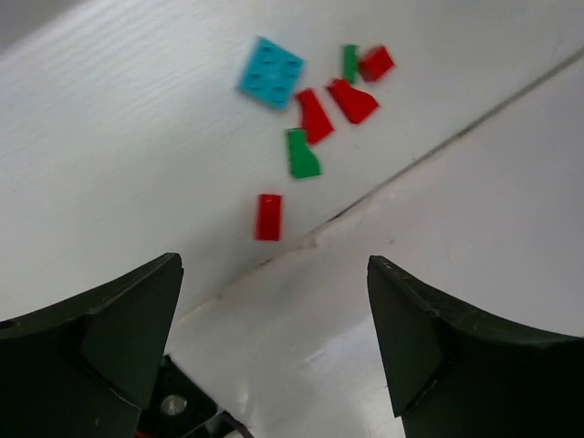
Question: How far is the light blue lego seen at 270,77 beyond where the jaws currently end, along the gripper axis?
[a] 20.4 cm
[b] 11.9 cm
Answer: [b]

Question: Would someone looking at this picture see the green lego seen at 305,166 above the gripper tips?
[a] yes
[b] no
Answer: [a]

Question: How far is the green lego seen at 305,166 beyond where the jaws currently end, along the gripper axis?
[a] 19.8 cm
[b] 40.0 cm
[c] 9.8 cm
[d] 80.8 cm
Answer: [c]

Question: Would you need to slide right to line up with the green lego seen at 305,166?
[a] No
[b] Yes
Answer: [b]

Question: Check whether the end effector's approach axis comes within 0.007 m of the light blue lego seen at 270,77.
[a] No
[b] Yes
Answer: [a]

